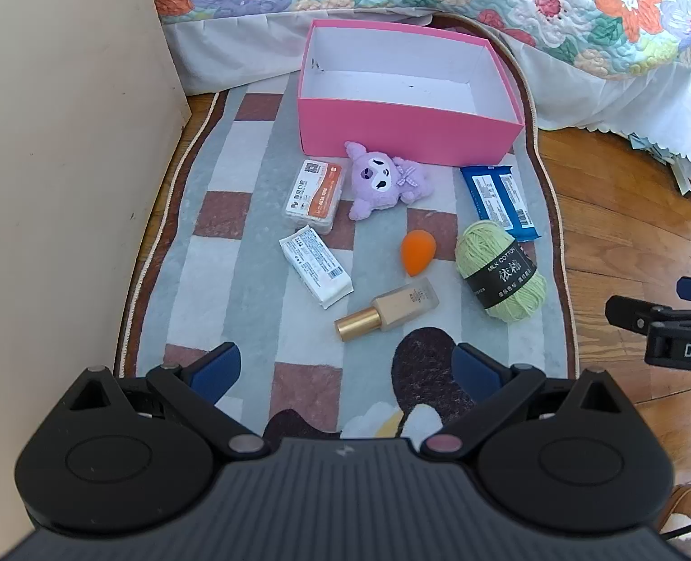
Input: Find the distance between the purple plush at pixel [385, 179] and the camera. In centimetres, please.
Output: 39.4 cm
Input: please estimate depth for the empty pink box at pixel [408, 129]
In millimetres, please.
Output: 379 mm
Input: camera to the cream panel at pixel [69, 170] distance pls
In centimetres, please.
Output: 22.4 cm
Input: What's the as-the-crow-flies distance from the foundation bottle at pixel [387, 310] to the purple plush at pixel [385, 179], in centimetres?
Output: 16.2 cm
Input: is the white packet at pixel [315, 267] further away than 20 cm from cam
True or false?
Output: True
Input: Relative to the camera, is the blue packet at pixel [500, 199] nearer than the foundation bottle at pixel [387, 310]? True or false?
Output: False
